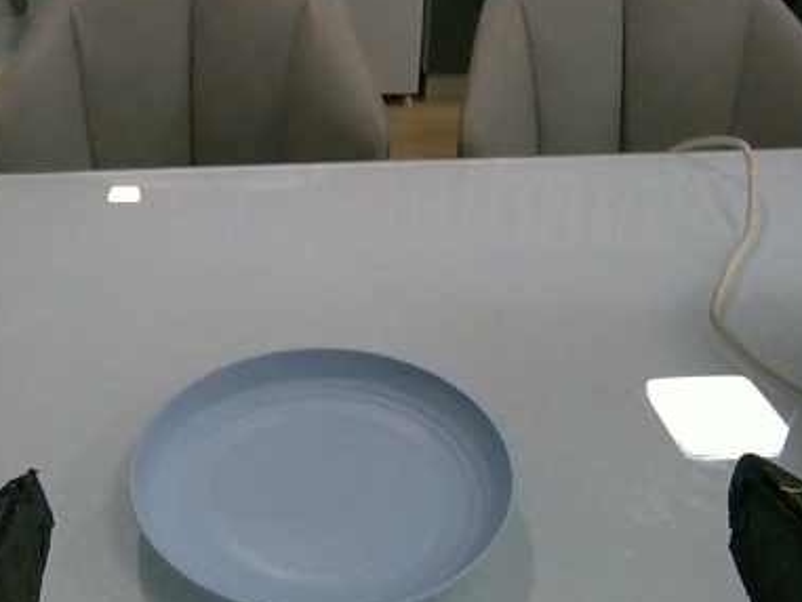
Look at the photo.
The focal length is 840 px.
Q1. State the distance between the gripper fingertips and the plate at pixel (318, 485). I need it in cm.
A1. 36.0 cm

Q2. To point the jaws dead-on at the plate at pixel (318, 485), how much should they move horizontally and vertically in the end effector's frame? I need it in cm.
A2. right by 0.7 cm, down by 24.9 cm

